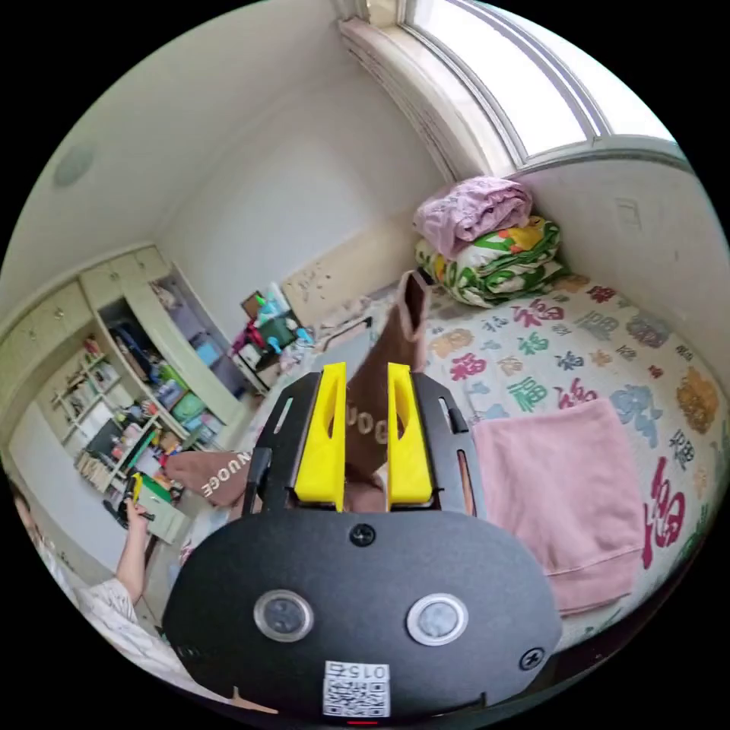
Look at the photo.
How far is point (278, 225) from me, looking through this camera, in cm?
about 220.7 cm
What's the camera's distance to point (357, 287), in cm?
about 253.6 cm
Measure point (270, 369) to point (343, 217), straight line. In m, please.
about 2.017 m
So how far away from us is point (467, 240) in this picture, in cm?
about 98.1 cm
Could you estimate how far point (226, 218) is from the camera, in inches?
about 83.3 in
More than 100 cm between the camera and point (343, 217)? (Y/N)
Y
